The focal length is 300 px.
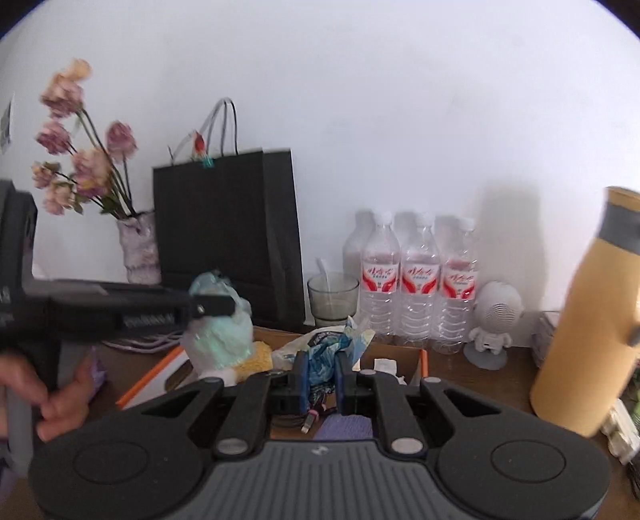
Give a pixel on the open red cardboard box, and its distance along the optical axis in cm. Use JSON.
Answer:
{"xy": [423, 360], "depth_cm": 34.4}

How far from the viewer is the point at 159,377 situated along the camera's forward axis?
0.334m

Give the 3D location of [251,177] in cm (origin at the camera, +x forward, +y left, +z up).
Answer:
(38.3, 9.7, 15.2)

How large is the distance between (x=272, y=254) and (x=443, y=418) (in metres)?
0.378

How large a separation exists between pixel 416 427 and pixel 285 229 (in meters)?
0.420

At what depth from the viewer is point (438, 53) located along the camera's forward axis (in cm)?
32.2

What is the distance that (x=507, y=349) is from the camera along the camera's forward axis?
453mm

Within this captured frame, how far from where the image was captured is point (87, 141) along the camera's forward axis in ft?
1.827

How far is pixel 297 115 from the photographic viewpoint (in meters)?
0.432

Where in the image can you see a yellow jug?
(588, 332)

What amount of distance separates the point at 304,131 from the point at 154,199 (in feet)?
0.945

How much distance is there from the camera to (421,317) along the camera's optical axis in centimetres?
45.1

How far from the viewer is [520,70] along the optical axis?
0.938ft

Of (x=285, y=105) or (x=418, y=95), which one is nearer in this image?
(x=418, y=95)

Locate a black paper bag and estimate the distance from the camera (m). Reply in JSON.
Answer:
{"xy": [228, 240], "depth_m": 0.436}

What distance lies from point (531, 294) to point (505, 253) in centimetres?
9.4

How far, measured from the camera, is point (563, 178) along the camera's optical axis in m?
0.332

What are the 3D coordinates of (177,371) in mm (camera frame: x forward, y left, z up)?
(369, 202, -116)

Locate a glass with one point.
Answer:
(332,296)

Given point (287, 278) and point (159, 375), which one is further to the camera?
point (287, 278)

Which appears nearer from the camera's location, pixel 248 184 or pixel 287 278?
pixel 248 184
